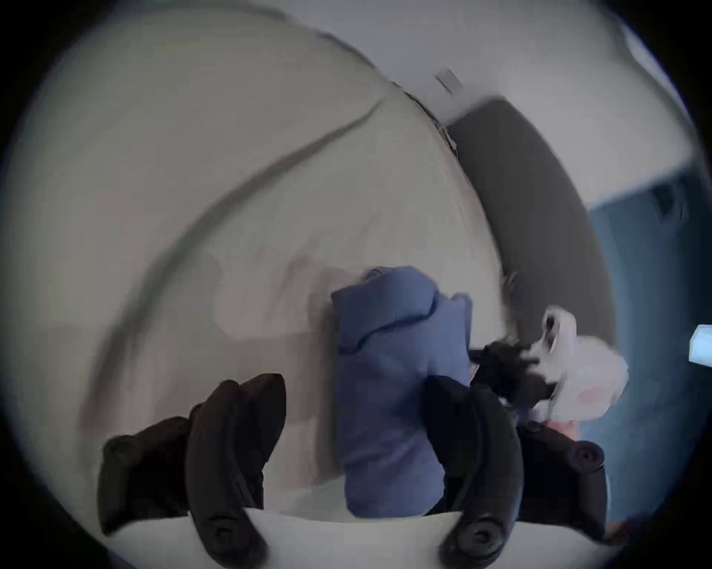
Figure out the depth difference between the spot at pixel (507, 171) and the closer spot at pixel (428, 147)
By about 35.5 centimeters.
Straight-line distance, the spot at pixel (504, 256) to the spot at pixel (536, 282)?
Estimated: 18.7 centimeters.
Tell me how far into the scene the spot at pixel (425, 107) sits, measured from the camera.
79.1 centimeters.
Please verify whether the lens is less than 34 centimeters from the spot at pixel (504, 256). Yes or no?
no
depth from camera for the spot at pixel (469, 264)
That's 43.5 centimeters.
